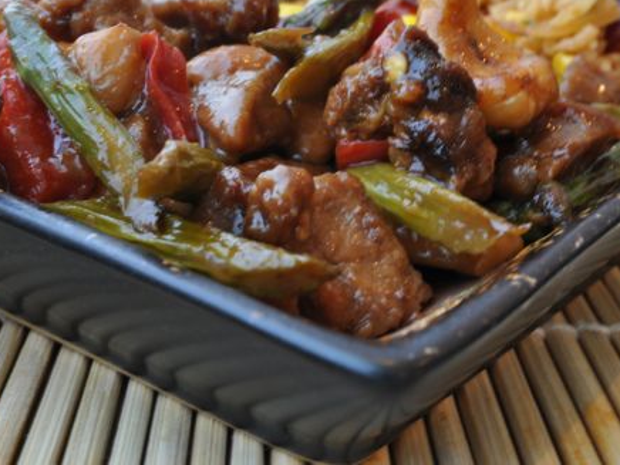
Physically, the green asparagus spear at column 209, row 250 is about four centimetres in length.
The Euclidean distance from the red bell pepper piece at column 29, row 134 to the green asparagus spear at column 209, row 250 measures five centimetres.
